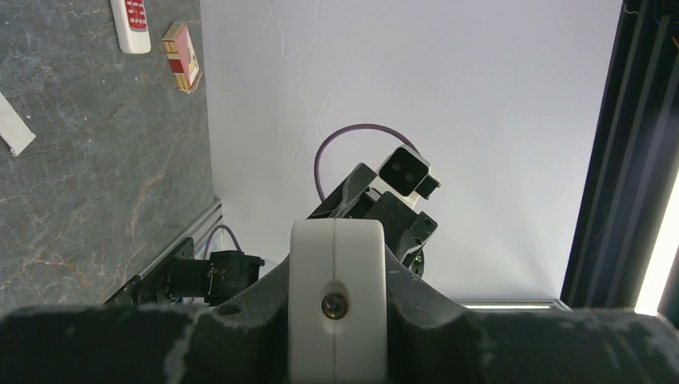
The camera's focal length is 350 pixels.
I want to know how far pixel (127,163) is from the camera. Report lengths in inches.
around 18.0 inches
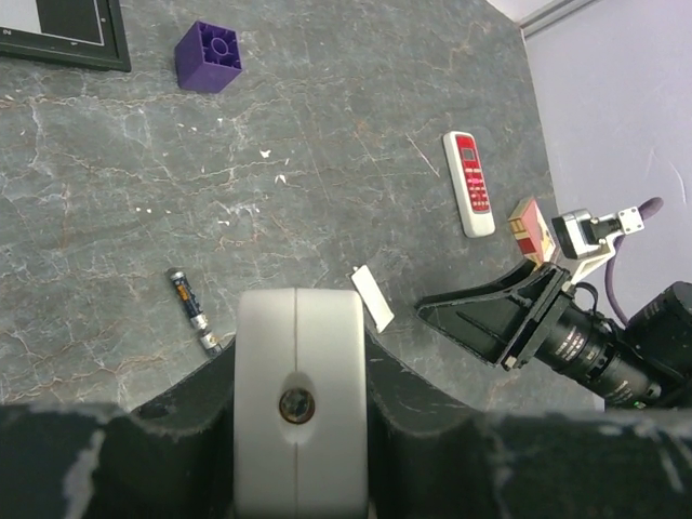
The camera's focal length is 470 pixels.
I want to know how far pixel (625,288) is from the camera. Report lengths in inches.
around 30.4 inches
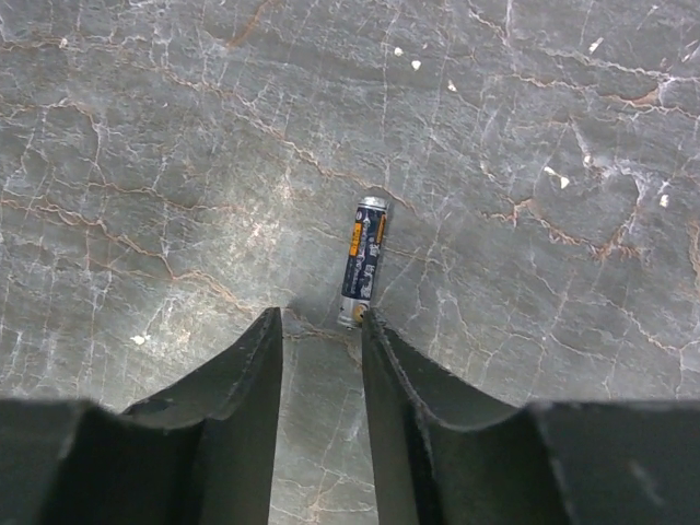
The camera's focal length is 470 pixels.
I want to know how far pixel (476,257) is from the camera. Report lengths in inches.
around 6.2 inches
